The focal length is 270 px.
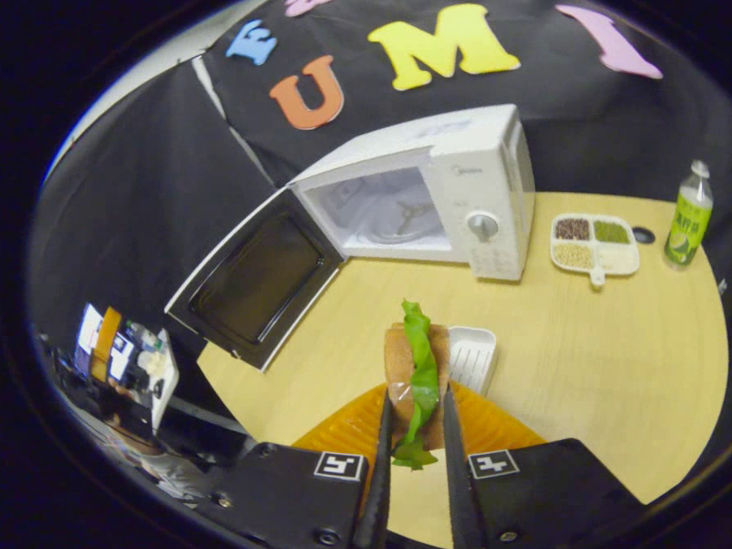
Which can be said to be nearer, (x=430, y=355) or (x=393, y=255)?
(x=430, y=355)

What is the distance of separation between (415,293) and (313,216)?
11.39 inches

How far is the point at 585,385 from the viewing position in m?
0.189

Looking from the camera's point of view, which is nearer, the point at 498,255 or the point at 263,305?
the point at 498,255

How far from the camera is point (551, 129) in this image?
1.236 ft

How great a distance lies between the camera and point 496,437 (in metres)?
0.070

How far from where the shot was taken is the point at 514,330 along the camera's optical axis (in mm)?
298

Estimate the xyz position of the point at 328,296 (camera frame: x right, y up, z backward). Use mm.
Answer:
(-82, -54, -566)

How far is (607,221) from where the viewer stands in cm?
31.3

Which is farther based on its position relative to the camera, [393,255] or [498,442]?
[393,255]

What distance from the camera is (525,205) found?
31.8 cm

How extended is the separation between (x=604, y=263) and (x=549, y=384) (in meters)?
0.231

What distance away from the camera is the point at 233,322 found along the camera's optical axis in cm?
45.3

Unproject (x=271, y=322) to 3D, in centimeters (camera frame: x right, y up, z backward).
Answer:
(-20.0, -11.0, -51.0)

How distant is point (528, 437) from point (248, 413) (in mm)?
532

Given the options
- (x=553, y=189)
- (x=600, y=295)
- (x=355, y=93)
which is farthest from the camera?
(x=355, y=93)

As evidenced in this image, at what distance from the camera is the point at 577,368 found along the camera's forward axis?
211 millimetres

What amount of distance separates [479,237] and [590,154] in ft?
1.416

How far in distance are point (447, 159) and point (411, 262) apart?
0.952 feet

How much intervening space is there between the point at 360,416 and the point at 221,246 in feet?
1.453

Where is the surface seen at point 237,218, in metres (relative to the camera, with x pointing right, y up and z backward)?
(-0.544, 0.264, -0.975)

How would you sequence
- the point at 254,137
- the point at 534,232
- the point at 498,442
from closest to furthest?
the point at 498,442 → the point at 534,232 → the point at 254,137

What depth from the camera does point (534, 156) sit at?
1.487ft
